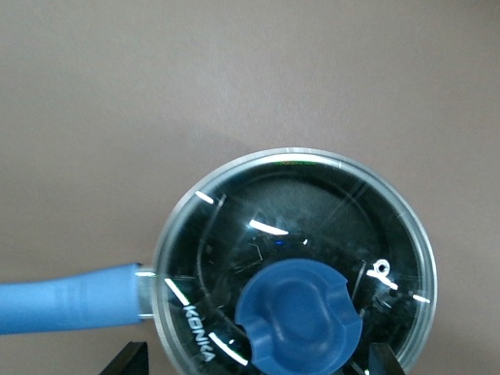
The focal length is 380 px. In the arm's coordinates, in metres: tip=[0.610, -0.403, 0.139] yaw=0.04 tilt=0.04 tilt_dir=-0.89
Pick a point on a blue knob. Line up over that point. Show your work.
Blue knob: at (296, 315)
Spot straight below the gripper: (262, 327)
Gap right in the picture ≈ 0.017 m
Gap up in the picture ≈ 0.004 m
Picture right, in the arm's axes = (cos(yaw), sin(yaw)) = (cos(0.04), sin(0.04)) = (0.999, 0.040)
Picture up, in the arm's axes = (-sin(yaw), cos(yaw)) = (-0.040, 0.999)
Move = gap right * picture right + gap up * picture up = 0.017 * (0.999, 0.040) + 0.004 * (-0.040, 0.999) = (0.017, 0.005) m
Goal = tip + move = (0.610, -0.403) + (0.017, 0.005) = (0.627, -0.398) m
Length of the move = sqrt(0.017^2 + 0.005^2) = 0.018 m
Lined up before moving (within 0.02 m)? 0.018 < 0.02, so yes
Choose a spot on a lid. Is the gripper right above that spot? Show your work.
Lid: at (321, 221)
Spot straight below the gripper: (262, 327)
Gap right in the picture ≈ 0.042 m
Gap up in the picture ≈ 0.037 m
Picture right, in the arm's axes = (cos(yaw), sin(yaw)) = (cos(0.04), sin(0.04)) = (0.999, 0.040)
Picture up, in the arm's axes = (-sin(yaw), cos(yaw)) = (-0.040, 0.999)
Move = gap right * picture right + gap up * picture up = 0.042 * (0.999, 0.040) + 0.037 * (-0.040, 0.999) = (0.040, 0.039) m
Goal = tip + move = (0.610, -0.403) + (0.040, 0.039) = (0.650, -0.364) m
Length of the move = sqrt(0.040^2 + 0.039^2) = 0.056 m
Lined up (within 0.02 m)? 0.056 >= 0.02, so no
